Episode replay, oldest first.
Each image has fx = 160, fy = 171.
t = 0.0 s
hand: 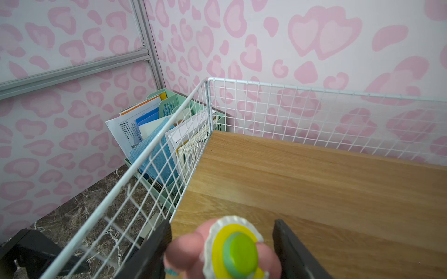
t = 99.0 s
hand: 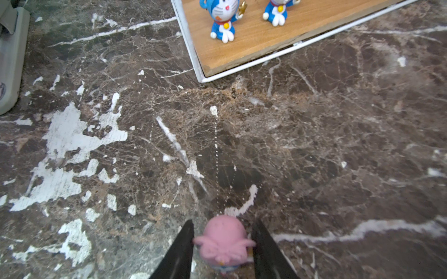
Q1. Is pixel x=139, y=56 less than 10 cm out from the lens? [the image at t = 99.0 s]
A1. No

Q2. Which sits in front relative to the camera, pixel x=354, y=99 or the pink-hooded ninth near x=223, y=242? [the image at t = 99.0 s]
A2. The pink-hooded ninth near x=223, y=242.

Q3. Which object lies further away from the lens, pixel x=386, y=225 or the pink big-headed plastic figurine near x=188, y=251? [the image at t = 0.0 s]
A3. My answer is pixel x=386, y=225.

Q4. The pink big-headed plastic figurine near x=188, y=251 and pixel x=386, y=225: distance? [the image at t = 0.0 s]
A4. The distance is about 16.4 cm.

